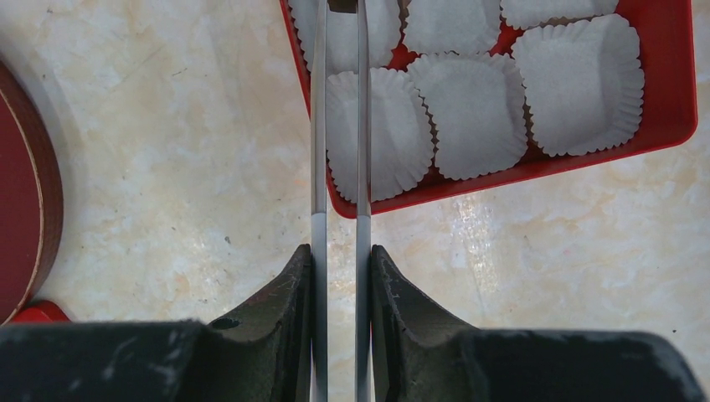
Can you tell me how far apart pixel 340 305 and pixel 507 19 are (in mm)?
234

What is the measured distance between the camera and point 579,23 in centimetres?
22.1

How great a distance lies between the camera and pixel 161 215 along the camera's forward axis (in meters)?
0.28

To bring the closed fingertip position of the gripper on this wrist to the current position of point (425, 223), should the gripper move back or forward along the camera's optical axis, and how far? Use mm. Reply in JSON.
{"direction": "forward", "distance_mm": 122}

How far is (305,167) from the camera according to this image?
0.27 meters

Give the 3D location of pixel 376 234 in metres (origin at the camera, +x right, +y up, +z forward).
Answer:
(0.016, -0.023, 0.275)

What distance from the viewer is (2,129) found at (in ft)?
0.90

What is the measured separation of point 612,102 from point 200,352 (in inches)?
11.28

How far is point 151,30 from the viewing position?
255 millimetres

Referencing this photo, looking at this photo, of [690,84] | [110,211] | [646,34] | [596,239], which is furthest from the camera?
[110,211]

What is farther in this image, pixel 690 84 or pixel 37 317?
pixel 37 317

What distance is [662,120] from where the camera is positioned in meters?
0.21

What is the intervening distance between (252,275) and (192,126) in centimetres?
12.3

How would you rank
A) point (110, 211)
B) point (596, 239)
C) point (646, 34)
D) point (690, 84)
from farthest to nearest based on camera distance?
point (110, 211), point (596, 239), point (646, 34), point (690, 84)

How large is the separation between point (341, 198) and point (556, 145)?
0.482 ft

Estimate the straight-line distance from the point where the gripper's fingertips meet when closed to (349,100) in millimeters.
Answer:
135

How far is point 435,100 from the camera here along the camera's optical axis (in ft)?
0.78

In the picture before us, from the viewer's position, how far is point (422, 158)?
24.4 cm

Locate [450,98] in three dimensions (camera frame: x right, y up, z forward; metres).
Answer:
(0.063, 0.069, 0.239)

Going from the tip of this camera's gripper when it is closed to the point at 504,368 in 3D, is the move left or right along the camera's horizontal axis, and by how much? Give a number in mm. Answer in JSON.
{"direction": "right", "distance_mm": 17}

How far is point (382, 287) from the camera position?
9.9cm

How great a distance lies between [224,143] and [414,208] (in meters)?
0.15

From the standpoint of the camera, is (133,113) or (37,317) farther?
(37,317)

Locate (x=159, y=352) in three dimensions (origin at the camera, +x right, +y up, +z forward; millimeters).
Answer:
(-17, -13, 32)

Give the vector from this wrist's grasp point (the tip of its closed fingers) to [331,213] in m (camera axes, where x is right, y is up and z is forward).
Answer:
(-0.014, 0.013, 0.124)

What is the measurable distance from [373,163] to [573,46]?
0.15 m

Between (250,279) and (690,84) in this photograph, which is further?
(250,279)
